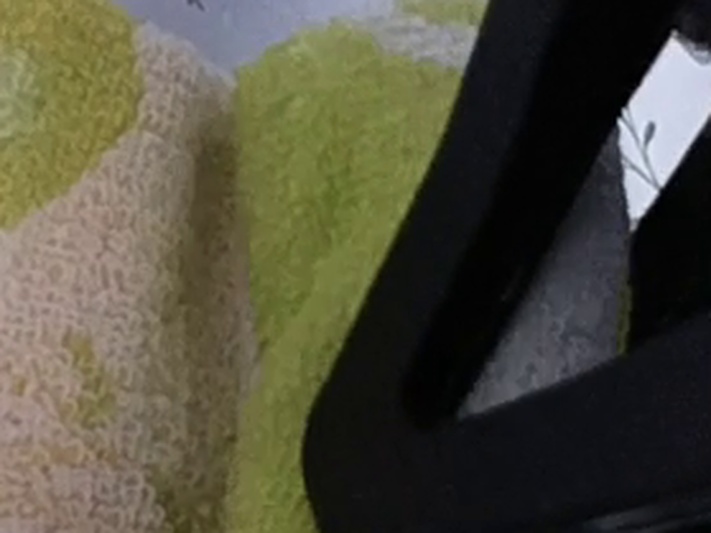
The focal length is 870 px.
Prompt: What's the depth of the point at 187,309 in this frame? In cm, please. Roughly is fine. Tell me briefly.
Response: Maybe 9 cm.

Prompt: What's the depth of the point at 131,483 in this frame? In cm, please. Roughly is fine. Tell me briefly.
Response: Maybe 8 cm.

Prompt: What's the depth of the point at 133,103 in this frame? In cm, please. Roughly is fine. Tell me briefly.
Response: Maybe 9 cm.

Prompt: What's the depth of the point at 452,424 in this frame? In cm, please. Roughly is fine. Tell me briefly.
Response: Maybe 6 cm.

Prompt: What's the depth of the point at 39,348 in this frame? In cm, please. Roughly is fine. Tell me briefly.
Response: Maybe 8 cm.

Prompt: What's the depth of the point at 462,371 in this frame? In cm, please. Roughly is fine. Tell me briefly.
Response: Maybe 7 cm.

